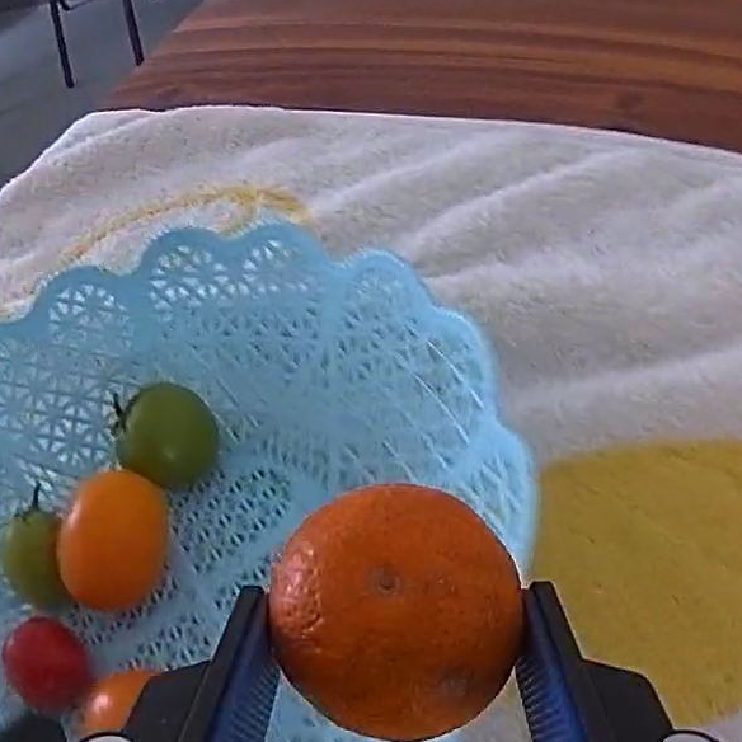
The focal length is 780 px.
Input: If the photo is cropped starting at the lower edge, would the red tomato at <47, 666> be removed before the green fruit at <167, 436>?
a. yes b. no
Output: a. yes
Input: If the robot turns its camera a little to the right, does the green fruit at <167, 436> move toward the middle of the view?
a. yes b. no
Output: b. no
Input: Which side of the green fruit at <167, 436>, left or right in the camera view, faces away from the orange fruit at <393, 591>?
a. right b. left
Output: b. left
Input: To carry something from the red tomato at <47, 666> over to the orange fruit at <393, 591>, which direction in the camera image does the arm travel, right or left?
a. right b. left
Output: a. right
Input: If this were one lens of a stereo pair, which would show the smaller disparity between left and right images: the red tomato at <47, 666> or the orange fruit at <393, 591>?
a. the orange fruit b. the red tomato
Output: b. the red tomato
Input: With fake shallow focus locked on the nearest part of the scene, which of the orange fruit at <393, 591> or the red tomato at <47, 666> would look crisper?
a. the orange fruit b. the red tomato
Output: a. the orange fruit
